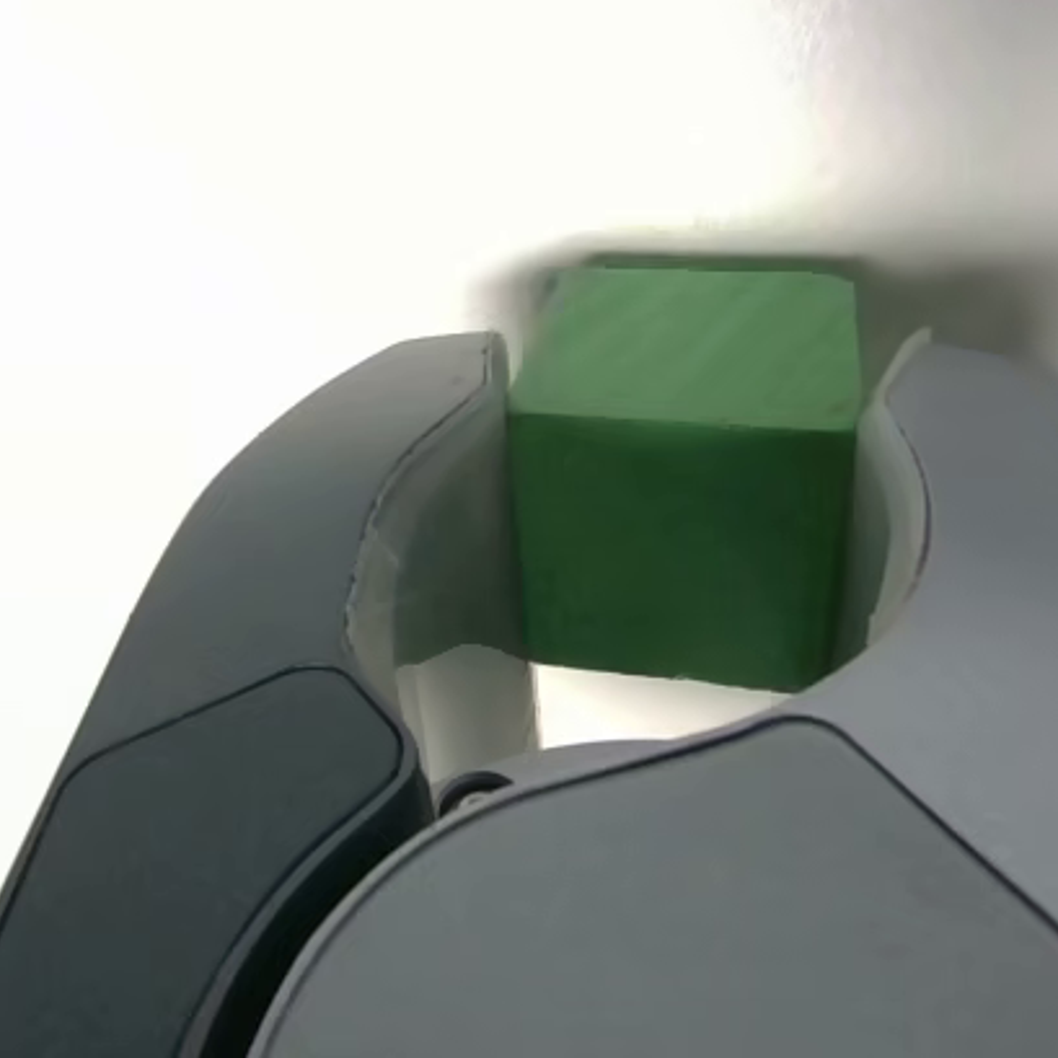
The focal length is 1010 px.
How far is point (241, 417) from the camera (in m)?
0.19
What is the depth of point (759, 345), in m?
0.12
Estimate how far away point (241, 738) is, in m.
0.07
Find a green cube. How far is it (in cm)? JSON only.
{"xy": [686, 399], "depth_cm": 11.2}
